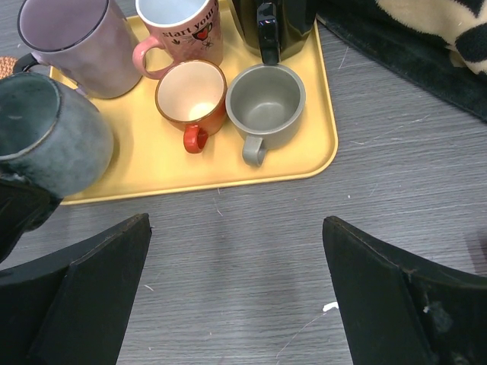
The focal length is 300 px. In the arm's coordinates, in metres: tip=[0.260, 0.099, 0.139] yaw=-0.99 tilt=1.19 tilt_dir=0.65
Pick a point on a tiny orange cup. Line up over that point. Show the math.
Tiny orange cup: at (192, 95)
Spot straight below the gripper: (261, 248)
Gap right in the image ≈ -0.062 m
Gap up in the image ≈ 0.147 m
Image right, in the arm's axes = (cos(yaw), sin(yaw)) = (cos(-0.99), sin(-0.99)) = (0.549, -0.836)
Image up, in the arm's axes = (-sin(yaw), cos(yaw)) = (0.836, 0.549)
Move = gap right · image right + gap up · image up = -0.062 · (0.549, -0.836) + 0.147 · (0.836, 0.549) = (0.089, 0.133) m
New position = tip + move = (0.260, 0.099) + (0.089, 0.133) = (0.349, 0.232) m
Length of the move = √(0.089² + 0.133²) = 0.160 m
Lined up already (within 0.02 m)? 0.160 ≥ 0.02, so no
